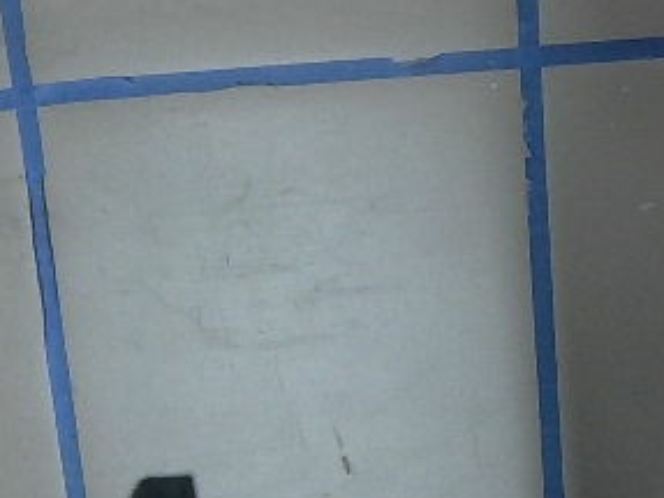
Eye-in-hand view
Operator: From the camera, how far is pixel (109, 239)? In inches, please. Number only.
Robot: 21.3
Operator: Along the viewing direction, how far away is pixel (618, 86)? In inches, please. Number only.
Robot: 19.5
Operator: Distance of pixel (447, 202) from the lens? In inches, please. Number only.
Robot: 20.3
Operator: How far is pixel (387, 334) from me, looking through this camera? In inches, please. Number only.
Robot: 20.9
